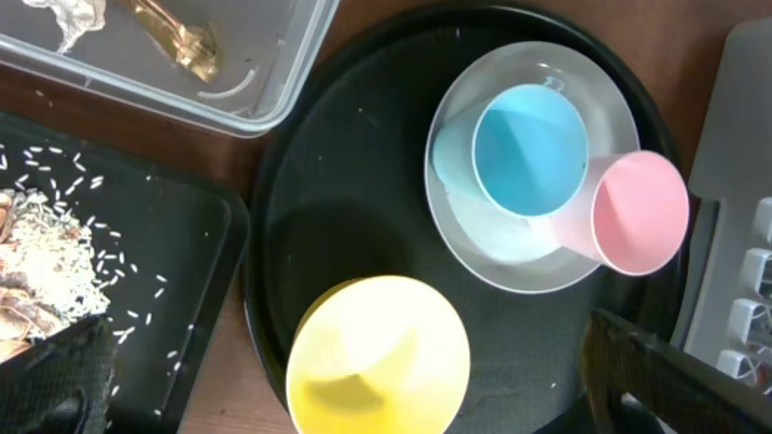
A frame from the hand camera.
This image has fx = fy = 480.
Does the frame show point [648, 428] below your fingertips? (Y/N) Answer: Y
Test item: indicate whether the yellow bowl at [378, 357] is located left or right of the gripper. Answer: right
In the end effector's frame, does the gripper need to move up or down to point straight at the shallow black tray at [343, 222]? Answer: down
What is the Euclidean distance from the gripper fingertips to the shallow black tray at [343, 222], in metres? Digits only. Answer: 0.245
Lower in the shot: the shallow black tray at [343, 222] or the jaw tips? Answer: the jaw tips
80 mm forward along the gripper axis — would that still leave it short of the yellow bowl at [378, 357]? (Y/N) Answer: Y
